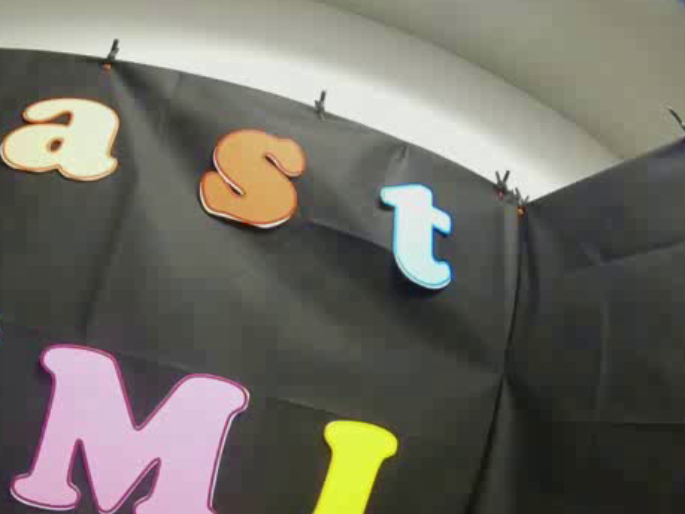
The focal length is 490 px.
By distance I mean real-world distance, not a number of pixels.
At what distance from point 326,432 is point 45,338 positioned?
519mm

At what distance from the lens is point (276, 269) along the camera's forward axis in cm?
90.2

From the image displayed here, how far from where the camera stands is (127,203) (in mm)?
838

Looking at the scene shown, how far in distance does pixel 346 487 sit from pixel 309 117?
0.91 m

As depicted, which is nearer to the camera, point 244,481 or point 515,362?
point 244,481

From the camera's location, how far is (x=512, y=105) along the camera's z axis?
5.167 feet

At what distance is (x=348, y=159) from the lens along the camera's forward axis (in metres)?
1.11

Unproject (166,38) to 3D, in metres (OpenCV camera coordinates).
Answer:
(-0.400, -0.728, 1.192)

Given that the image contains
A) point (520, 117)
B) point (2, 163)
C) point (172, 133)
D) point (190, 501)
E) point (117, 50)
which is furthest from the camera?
point (520, 117)

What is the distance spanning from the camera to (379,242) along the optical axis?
1.03 m

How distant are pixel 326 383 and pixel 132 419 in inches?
13.68

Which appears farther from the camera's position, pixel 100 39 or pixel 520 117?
pixel 520 117

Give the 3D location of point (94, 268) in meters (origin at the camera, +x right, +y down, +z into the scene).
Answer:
(-0.415, 0.009, 0.759)

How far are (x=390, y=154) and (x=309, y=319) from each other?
539 millimetres

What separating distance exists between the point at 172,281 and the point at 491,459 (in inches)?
30.19

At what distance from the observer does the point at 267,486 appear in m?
0.72

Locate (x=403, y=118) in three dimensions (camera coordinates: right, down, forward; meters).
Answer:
(0.196, -0.441, 1.322)

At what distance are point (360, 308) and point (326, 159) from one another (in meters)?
0.39

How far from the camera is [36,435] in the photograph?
0.59m

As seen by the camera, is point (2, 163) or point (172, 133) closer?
point (2, 163)

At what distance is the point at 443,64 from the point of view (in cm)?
152.2

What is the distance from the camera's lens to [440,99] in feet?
4.72

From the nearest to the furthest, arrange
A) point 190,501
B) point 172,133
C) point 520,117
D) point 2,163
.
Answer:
1. point 190,501
2. point 2,163
3. point 172,133
4. point 520,117
